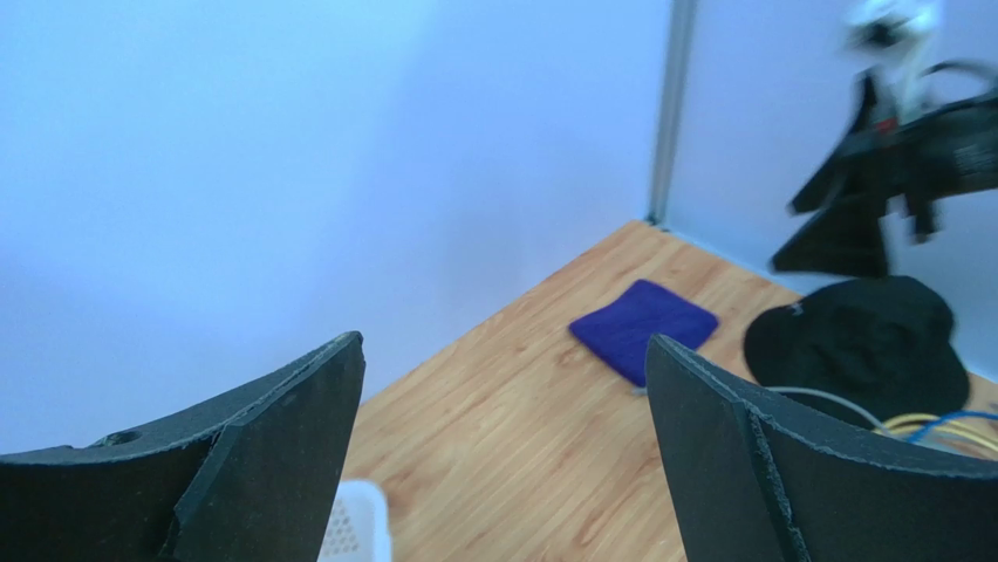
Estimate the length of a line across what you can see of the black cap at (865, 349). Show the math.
Physical size ≈ 25.1 cm
Edges: (746, 360), (949, 342)
Size in the image = √((949 − 746)² + (360 − 342)²) = 204 px
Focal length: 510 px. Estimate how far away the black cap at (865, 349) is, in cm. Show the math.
Depth = focal length × physical size / size in the image = 510 × 25.1 / 204 = 62.8 cm
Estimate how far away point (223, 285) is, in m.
0.490
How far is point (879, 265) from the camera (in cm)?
36.1
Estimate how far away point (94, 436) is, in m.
0.473
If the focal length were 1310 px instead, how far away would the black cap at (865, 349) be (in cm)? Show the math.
Depth = focal length × physical size / size in the image = 1310 × 25.1 / 204 = 161.2 cm
